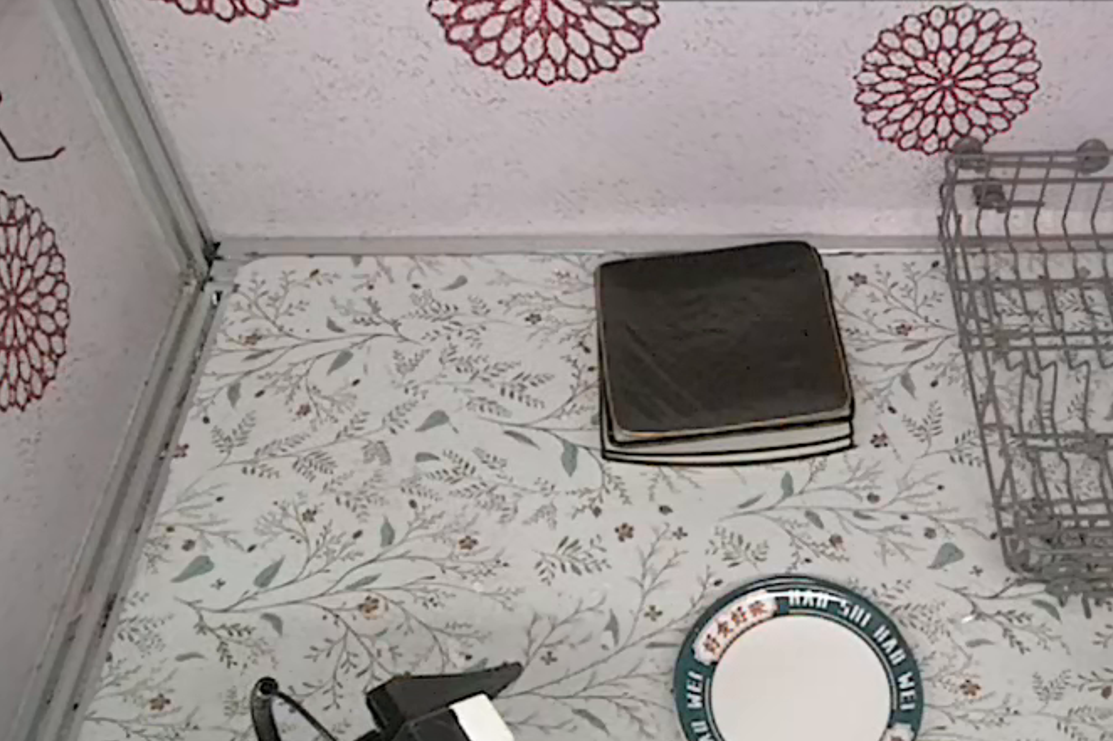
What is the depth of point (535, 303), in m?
1.198
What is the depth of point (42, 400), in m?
1.016
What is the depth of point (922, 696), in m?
0.917
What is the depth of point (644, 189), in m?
1.240
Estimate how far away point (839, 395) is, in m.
1.059
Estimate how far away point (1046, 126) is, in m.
1.185
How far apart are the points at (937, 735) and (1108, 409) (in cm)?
35.1
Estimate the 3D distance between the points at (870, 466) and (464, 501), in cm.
34.4
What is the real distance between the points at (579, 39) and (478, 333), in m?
0.284
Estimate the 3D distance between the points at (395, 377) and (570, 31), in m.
0.349
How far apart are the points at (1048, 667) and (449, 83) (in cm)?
72.1
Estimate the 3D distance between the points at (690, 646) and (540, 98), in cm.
52.2
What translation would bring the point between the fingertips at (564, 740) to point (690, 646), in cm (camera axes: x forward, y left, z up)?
25.4, -5.9, -0.6
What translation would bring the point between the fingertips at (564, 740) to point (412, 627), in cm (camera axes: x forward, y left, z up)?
29.6, 15.9, -0.1
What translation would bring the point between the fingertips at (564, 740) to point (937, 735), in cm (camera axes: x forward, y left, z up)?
23.4, -24.1, -6.7
